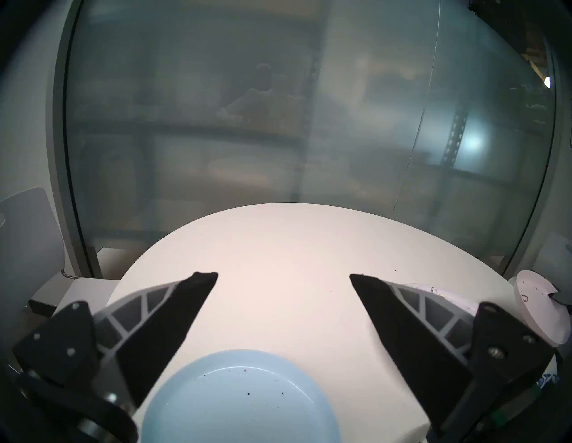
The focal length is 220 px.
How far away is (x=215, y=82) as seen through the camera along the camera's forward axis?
674 millimetres

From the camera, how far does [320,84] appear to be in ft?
2.38

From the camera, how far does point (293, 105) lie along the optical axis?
0.74 meters

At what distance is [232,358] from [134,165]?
791mm

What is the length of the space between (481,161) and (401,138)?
21.09 inches

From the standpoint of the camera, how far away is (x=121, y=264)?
3.358ft

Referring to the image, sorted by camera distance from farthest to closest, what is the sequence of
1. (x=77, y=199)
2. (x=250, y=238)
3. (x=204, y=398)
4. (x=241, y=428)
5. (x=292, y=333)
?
(x=77, y=199) → (x=250, y=238) → (x=292, y=333) → (x=204, y=398) → (x=241, y=428)

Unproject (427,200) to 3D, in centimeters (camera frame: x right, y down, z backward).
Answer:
(69.5, -9.6, -99.5)

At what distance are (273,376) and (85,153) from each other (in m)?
0.96

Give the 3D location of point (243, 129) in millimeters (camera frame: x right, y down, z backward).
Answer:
(-144, -324, -754)

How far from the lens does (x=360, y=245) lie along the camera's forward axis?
565 millimetres

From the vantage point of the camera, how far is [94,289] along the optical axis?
61.8 cm

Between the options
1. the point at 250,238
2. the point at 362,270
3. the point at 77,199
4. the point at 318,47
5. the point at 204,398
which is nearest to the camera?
the point at 204,398

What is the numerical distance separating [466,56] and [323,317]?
119.7 centimetres

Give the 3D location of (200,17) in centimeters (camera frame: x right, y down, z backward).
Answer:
(-26.9, -65.2, -57.6)

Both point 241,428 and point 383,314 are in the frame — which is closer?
point 383,314

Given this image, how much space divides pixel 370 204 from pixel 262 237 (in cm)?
62.5

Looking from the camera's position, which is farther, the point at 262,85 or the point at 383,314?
the point at 262,85

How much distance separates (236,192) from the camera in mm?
847

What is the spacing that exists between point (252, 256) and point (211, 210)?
0.49 metres

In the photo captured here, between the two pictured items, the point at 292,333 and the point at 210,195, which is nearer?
the point at 292,333

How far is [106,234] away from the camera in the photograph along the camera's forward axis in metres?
0.83

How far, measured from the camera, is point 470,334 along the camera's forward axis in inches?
2.12
